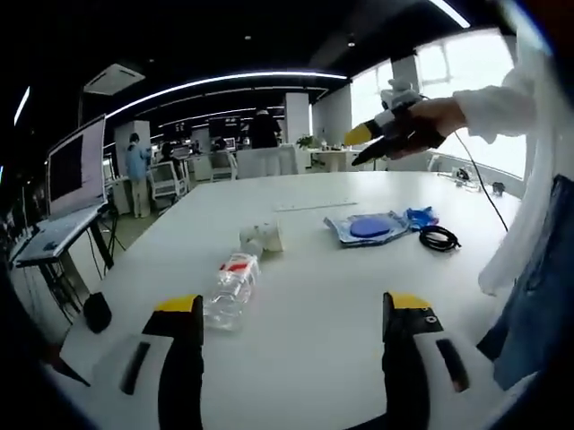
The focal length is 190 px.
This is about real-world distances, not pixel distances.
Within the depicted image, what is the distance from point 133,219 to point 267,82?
4911mm

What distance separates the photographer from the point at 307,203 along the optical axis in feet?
2.165

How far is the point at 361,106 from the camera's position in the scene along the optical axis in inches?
146.29

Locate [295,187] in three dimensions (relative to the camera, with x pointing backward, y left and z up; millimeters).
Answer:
(-876, -14, 118)

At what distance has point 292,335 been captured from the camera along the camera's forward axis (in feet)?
0.666

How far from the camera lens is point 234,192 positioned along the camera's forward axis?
2.830 feet

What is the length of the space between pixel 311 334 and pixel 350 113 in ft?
16.643

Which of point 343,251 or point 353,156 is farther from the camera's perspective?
point 353,156

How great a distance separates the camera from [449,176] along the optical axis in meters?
1.183

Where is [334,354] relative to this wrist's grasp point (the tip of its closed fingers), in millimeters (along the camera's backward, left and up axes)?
(-47, -52, -115)

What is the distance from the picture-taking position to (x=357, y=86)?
3.670m

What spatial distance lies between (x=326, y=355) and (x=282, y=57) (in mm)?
4516

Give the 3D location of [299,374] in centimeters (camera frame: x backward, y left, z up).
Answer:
(-15.0, -0.7, -17.6)

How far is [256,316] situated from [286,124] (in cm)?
611.5

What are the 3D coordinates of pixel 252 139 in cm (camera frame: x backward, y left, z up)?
(-273.4, 62.1, 114.2)

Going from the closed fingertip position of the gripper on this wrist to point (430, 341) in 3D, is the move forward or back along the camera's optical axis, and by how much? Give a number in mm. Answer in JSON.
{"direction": "back", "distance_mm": 76}

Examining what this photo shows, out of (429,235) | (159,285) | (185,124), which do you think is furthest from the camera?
(185,124)

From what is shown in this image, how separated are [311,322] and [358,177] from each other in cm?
97.6

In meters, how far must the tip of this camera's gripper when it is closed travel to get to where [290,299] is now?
0.161

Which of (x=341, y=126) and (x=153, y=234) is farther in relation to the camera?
(x=341, y=126)

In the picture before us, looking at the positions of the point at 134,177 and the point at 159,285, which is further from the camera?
the point at 134,177

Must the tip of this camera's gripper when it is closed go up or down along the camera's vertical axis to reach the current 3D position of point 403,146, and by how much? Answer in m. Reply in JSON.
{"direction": "up", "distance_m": 0.167}

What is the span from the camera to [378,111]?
3.208 metres

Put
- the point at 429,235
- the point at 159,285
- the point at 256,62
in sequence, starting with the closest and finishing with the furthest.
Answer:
1. the point at 159,285
2. the point at 429,235
3. the point at 256,62

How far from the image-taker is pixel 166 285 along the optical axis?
279 mm

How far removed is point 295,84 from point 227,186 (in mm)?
5302

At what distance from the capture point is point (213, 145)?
8.585 ft
